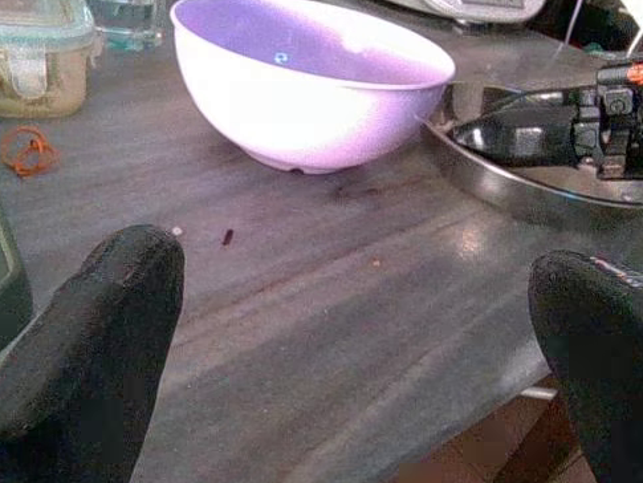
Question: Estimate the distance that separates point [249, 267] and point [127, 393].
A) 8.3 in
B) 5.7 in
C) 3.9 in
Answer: B) 5.7 in

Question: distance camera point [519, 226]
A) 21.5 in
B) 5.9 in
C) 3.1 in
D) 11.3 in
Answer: D) 11.3 in

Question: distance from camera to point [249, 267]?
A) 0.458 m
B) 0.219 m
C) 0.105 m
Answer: B) 0.219 m

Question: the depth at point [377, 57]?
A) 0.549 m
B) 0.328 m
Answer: B) 0.328 m

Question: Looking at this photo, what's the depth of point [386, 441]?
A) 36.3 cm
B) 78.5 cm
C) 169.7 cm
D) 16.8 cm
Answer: D) 16.8 cm

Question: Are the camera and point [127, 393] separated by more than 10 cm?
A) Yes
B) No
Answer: B) No

